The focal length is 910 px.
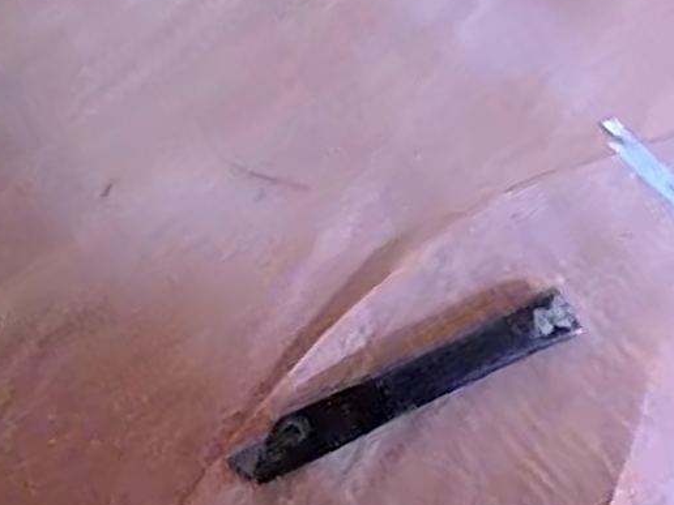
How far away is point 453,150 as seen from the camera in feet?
1.49

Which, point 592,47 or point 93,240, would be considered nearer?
point 93,240

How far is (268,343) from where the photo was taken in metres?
0.42

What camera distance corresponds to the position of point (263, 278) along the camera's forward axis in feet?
1.41

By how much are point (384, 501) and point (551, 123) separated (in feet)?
0.67

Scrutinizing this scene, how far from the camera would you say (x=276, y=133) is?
0.45m

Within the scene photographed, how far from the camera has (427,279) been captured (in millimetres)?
430

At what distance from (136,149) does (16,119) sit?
0.214 feet

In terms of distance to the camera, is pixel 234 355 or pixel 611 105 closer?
pixel 234 355

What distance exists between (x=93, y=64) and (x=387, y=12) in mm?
156

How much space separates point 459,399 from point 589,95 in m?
0.17

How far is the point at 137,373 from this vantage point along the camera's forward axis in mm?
412

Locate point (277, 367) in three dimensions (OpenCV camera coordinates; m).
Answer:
(-0.028, 0.053, 0.417)

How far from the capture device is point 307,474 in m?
0.40

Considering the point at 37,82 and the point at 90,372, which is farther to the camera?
the point at 37,82

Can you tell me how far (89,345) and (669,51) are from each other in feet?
1.07

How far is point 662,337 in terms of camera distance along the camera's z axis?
43.2 centimetres

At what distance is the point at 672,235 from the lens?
0.45 meters

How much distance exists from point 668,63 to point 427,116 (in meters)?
0.13

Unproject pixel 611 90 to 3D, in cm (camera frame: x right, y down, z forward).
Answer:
(13.9, -8.2, 46.8)

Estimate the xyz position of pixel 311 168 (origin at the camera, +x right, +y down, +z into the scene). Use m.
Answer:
(-0.013, -0.041, 0.445)
